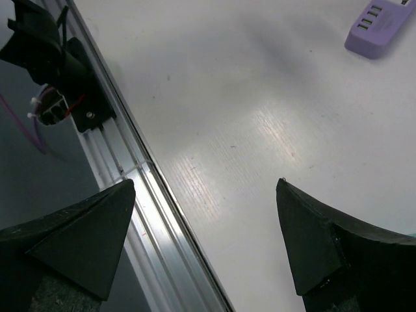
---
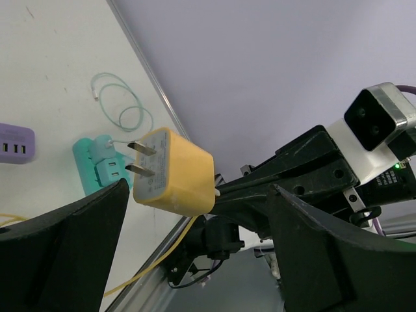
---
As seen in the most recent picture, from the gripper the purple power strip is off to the left.
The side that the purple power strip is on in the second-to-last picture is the right.
